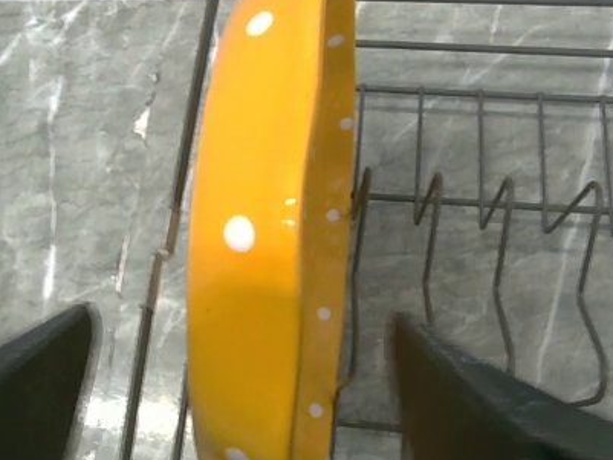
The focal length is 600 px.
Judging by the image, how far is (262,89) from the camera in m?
0.120

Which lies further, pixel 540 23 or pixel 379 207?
pixel 540 23

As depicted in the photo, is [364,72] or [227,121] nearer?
[227,121]

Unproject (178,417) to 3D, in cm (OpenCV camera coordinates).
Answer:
(-6.4, 9.3, 28.9)

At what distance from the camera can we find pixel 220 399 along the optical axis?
0.395 feet

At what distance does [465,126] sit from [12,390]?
0.288 metres

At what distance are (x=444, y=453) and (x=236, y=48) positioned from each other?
3.56 inches

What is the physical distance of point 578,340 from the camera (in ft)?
0.966

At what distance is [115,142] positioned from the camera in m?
0.343

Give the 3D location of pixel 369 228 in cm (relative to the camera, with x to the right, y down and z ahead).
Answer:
(3.2, -0.1, 31.8)

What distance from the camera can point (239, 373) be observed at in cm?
11.7

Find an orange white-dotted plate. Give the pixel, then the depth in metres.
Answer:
(268,249), 0.111 metres

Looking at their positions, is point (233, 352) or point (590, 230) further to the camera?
point (590, 230)

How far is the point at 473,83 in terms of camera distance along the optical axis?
345 millimetres

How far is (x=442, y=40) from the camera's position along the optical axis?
0.356 m

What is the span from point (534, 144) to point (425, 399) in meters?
0.250

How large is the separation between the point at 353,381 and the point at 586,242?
137 mm

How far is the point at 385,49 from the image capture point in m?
0.356
